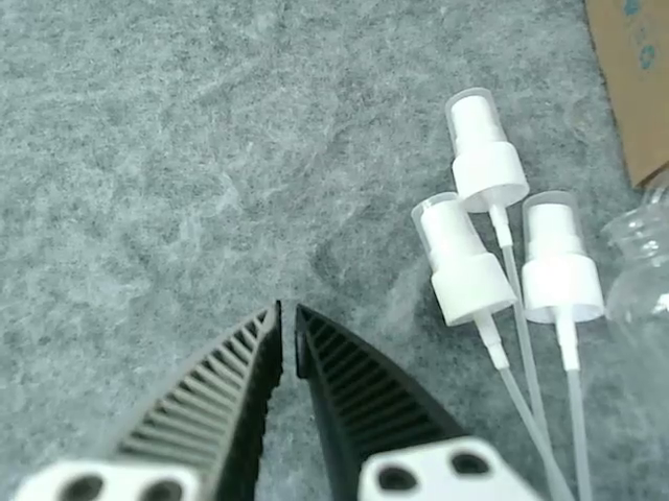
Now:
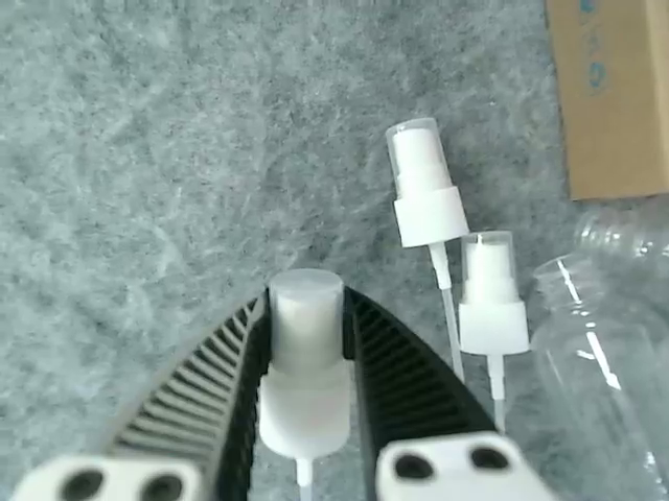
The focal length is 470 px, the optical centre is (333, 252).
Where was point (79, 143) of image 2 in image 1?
[169, 103]
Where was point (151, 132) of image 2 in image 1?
[234, 99]
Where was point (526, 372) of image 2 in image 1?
[595, 354]
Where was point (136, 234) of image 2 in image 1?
[200, 179]
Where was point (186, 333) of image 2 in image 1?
[229, 275]
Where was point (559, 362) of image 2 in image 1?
[632, 347]
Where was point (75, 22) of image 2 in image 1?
[191, 19]
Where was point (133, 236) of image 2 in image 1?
[197, 181]
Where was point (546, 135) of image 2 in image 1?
[600, 131]
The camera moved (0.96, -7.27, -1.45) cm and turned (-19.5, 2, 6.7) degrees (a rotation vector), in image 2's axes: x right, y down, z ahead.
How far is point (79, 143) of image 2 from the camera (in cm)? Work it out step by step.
Match in image 1: (169, 103)
Lens distortion: small
With the camera's turn undone = (169, 103) rotated by (19.5, -2, -6.7) degrees = (87, -79)
Shift in y = -79 − 143 = -222 px
Pixels from centre = -79 − 252 = -331 px
Depth = (focal length × move down − pixels from centre × move ahead) ÷ shift = (470 × (-7.27) − (-331) × (-1.45)) ÷ (-222) = (-3416.9 − 479.95) ÷ (-222) = -3896.85 ÷ (-222) = 17.6 cm
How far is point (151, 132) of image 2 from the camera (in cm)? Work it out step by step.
Match in image 1: (234, 99)
Lens distortion: small
With the camera's turn undone = (234, 99) rotated by (19.5, -2, -6.7) degrees = (164, -94)
Shift in y = -94 − 132 = -226 px
Pixels from centre = -94 − 252 = -346 px
Depth = (focal length × move down − pixels from centre × move ahead) ÷ shift = (470 × (-7.27) − (-346) × (-1.45)) ÷ (-226) = (-3416.9 − 501.7) ÷ (-226) = -3918.6 ÷ (-226) = 17.3 cm
